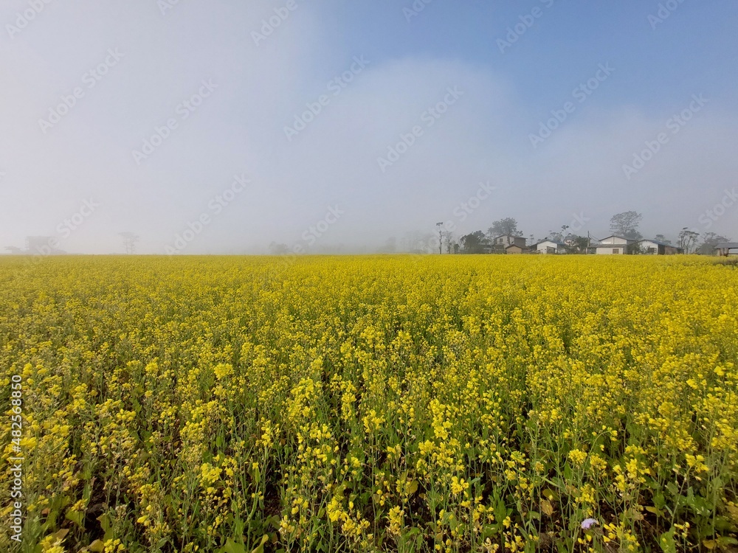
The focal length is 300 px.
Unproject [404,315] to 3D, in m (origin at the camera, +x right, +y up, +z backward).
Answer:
(0.76, -0.86, -6.62)

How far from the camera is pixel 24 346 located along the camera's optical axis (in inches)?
174

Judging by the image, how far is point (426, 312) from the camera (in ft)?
21.5

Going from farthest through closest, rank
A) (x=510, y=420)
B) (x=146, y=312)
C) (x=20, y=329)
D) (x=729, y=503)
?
(x=146, y=312)
(x=20, y=329)
(x=510, y=420)
(x=729, y=503)

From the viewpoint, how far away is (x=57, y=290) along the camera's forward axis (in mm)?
9516

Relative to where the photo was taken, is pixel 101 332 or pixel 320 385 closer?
pixel 320 385

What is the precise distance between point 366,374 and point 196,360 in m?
2.60

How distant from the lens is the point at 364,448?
2885mm

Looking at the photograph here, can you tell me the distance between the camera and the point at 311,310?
7242mm

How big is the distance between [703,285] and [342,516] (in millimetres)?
12719

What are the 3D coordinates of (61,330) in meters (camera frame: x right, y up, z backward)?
(-5.51, -0.97, -5.46)

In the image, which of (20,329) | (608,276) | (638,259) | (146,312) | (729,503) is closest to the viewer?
(729,503)

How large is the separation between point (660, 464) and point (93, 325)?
797cm

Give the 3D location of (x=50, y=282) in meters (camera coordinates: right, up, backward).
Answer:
(-11.32, -0.20, -10.83)

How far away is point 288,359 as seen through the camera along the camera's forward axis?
4.51 m

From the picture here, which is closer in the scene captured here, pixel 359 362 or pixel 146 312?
pixel 359 362

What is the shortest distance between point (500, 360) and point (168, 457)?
3807 mm

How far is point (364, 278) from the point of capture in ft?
36.9

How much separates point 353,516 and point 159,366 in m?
3.04

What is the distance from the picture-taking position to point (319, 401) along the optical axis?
3531 millimetres

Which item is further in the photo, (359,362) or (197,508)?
(359,362)

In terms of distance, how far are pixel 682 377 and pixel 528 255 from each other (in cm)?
3159

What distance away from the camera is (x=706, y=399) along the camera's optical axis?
2496 millimetres
